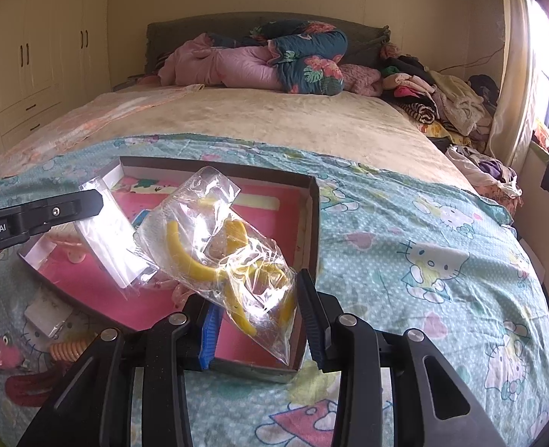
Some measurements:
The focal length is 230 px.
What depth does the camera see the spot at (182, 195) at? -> About 91 mm from the camera.
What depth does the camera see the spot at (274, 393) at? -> About 124 mm from the camera.
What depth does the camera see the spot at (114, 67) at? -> About 1759 mm from the camera.
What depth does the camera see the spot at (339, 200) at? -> About 308 mm from the camera.
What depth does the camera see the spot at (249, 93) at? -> About 890 mm from the camera.
